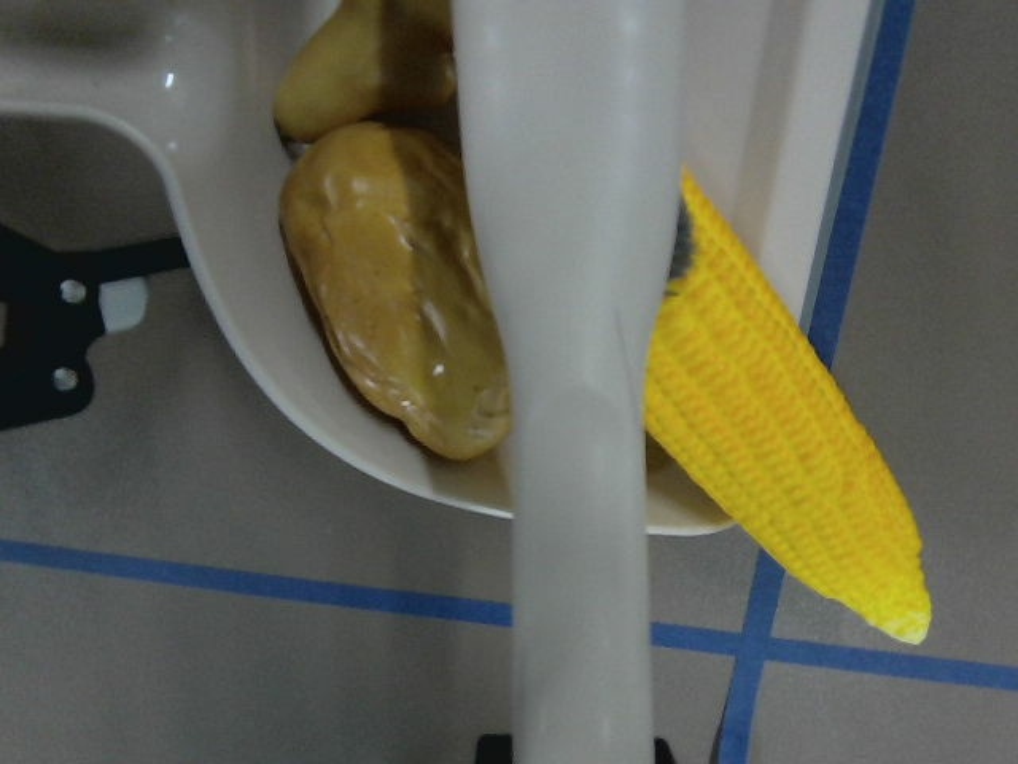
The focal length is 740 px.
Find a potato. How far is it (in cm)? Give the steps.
Position in the image: (373, 206)
Opposite edges: (356, 125), (427, 446)
Size in pixels = sqrt((427 - 356)^2 + (446 - 125)^2) = 329 px
Physical size ≈ 8.4 cm
Distance from the camera = focal length * physical size / size in pixels = 740 * 8.4 / 329 = 18.9 cm
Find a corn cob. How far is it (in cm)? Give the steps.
Position in the image: (748, 409)
Opposite edges: (695, 480), (836, 384)
Size in pixels = sqrt((836 - 695)^2 + (480 - 384)^2) = 171 px
Physical size ≈ 4.3 cm
Distance from the camera = focal length * physical size / size in pixels = 740 * 4.3 / 171 = 18.6 cm
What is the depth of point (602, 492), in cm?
11.7
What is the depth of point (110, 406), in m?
0.261
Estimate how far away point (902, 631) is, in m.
0.202
